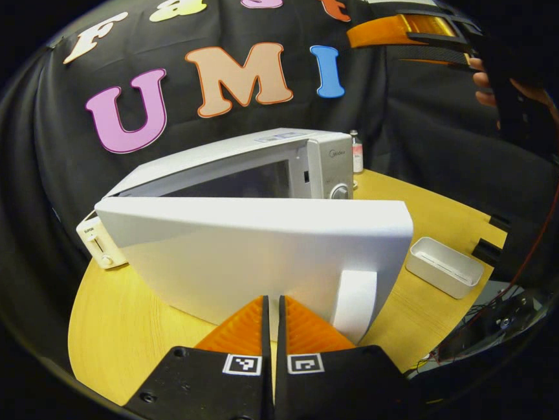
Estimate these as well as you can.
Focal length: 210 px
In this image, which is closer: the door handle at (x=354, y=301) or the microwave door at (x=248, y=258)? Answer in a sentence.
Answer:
Between the door handle at (x=354, y=301) and the microwave door at (x=248, y=258), the one more in the foreground is the door handle.
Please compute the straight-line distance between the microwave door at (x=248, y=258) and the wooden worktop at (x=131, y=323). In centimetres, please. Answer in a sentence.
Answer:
The straight-line distance between the microwave door at (x=248, y=258) and the wooden worktop at (x=131, y=323) is 36.1 cm.
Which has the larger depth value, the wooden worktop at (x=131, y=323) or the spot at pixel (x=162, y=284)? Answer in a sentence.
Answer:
For the wooden worktop at (x=131, y=323) versus the spot at pixel (x=162, y=284), the deeper object is the wooden worktop at (x=131, y=323).
